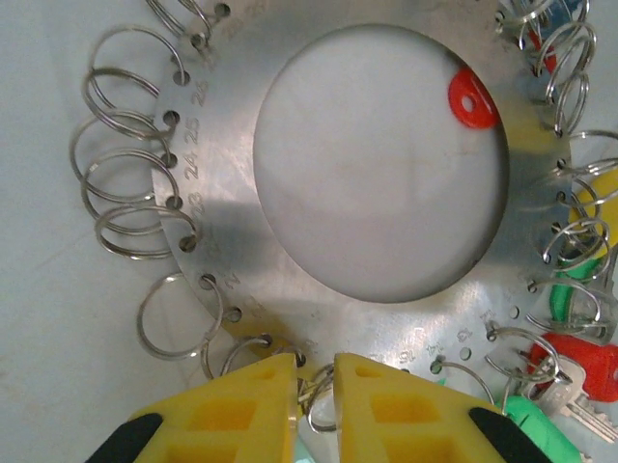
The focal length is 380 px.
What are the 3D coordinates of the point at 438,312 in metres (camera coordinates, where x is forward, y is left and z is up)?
(0.127, -0.043, -0.027)

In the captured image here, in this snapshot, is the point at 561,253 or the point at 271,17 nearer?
the point at 271,17

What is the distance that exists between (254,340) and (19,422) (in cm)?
6.1

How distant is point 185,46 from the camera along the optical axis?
107mm

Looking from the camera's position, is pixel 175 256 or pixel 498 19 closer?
pixel 175 256

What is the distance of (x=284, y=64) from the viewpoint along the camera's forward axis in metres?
0.11

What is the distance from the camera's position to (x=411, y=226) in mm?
126

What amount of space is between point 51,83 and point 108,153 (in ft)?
0.07

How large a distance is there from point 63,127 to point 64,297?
1.75 inches

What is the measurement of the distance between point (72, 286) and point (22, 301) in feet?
0.04

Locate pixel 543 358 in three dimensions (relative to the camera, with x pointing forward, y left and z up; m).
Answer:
(0.136, -0.085, -0.046)

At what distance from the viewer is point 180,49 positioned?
0.349 feet

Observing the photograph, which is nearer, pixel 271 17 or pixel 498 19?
pixel 271 17

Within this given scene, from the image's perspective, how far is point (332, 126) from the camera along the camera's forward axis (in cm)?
11.8

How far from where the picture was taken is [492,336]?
0.13 meters

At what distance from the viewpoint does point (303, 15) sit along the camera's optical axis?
116 mm

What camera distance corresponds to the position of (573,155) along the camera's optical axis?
5.70 inches
